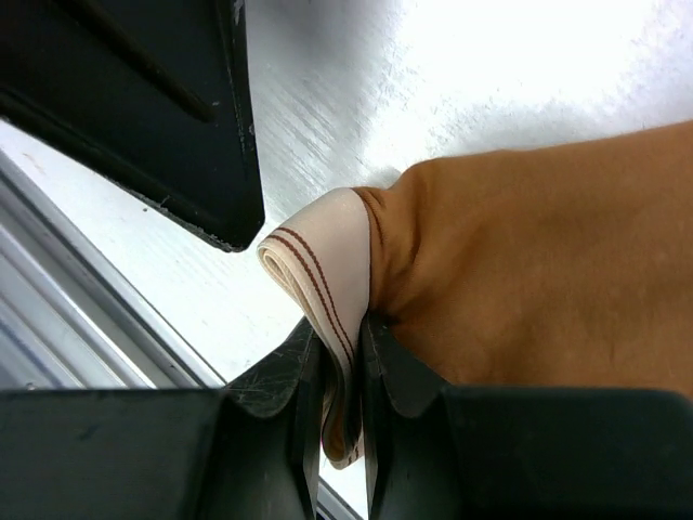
Give me the depth of the point at column 625, row 196.
A) 18.6 centimetres
B) 30.9 centimetres
C) 51.3 centimetres
D) 11.2 centimetres
Answer: D
Is the camera more than 23 centimetres away from the point at column 301, row 250?
A) Yes
B) No
Answer: B
What distance separates the point at column 171, row 319 from the point at column 301, row 250?
A) 12.2 centimetres
B) 8.6 centimetres
Answer: A
The point at column 632, row 102 further away than the point at column 171, row 319?
A) No
B) Yes
Answer: A
Can you see whether the point at column 133, row 120 or the point at column 456, row 299 is farther from the camera?
A) the point at column 456, row 299
B) the point at column 133, row 120
Answer: A
